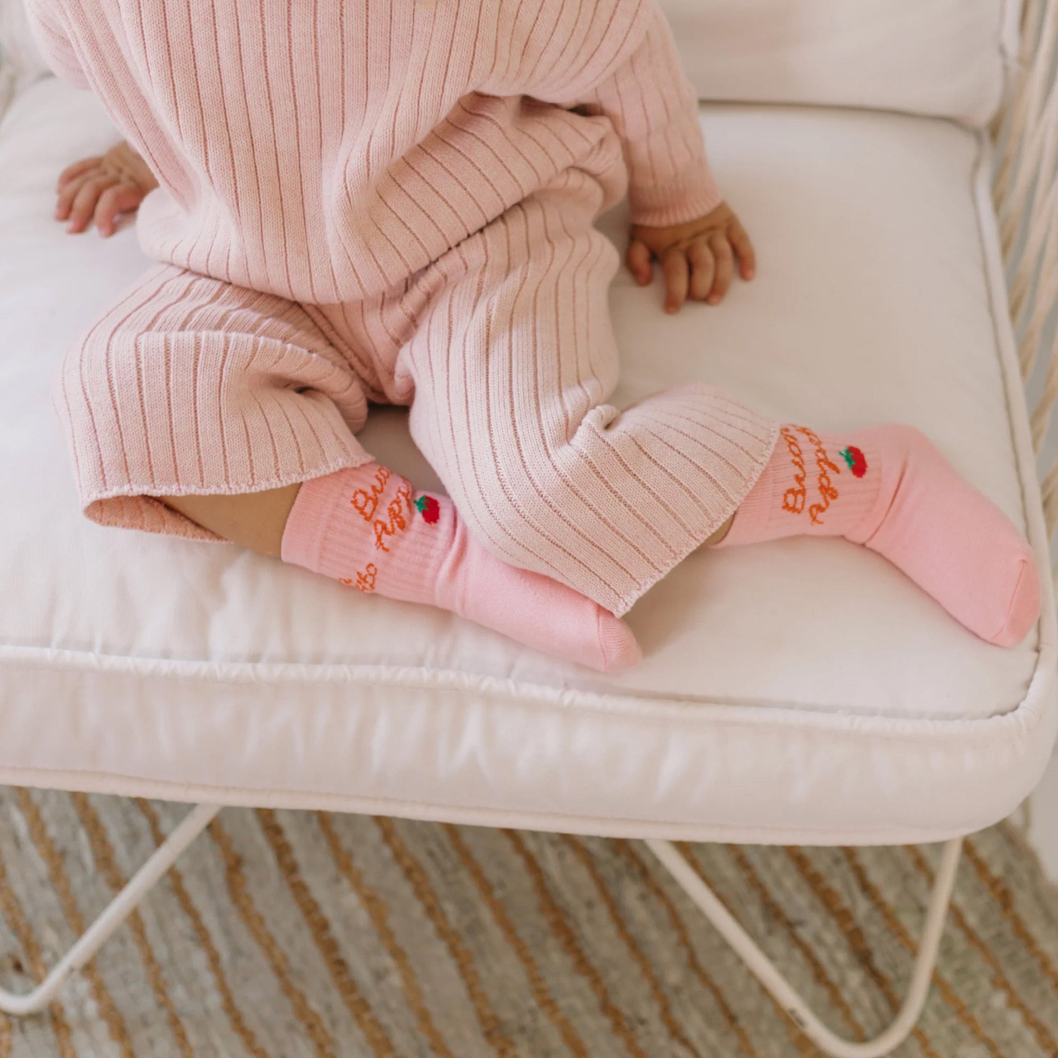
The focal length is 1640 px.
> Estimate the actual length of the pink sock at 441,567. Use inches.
6.2in.
